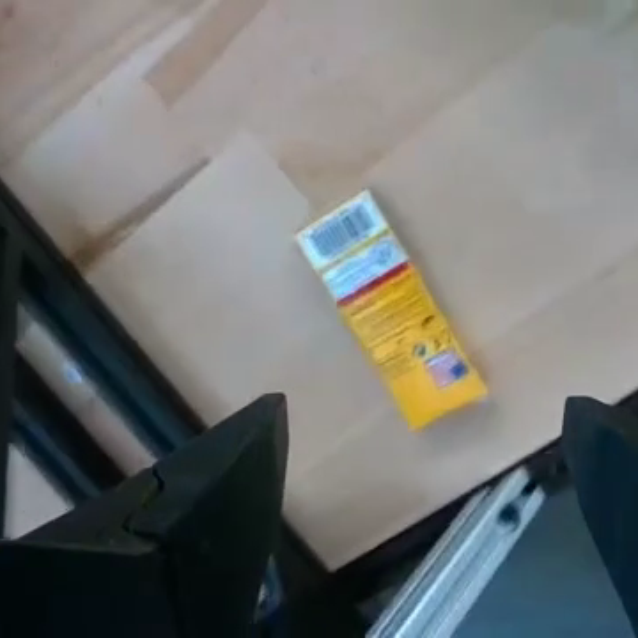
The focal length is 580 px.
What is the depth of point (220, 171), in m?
0.240
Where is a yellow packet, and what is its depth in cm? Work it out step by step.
Location: (387, 332)
Opposite edges: (331, 212), (451, 412)
Span in pixels = √((451 − 331)² + (412 − 212)²) = 233 px
Actual span ≈ 9.5 cm
Distance from the camera = focal length × actual span ÷ span in pixels = 580 × 9.5 ÷ 233 = 23.6 cm
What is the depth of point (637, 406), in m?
0.240
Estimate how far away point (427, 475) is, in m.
0.261
